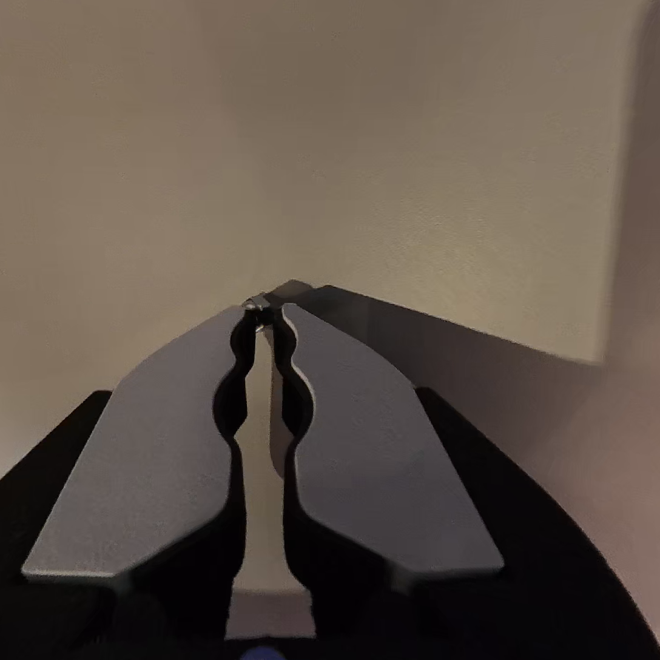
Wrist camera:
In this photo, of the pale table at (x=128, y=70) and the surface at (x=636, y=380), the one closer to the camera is the surface at (x=636, y=380).
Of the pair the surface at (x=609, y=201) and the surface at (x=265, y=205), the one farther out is the surface at (x=265, y=205).
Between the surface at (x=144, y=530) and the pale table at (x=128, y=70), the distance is 15 cm.
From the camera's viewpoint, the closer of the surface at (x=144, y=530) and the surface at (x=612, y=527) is the surface at (x=144, y=530).
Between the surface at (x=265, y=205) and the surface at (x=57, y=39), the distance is 10 cm.
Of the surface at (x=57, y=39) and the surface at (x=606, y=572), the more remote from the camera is the surface at (x=57, y=39).
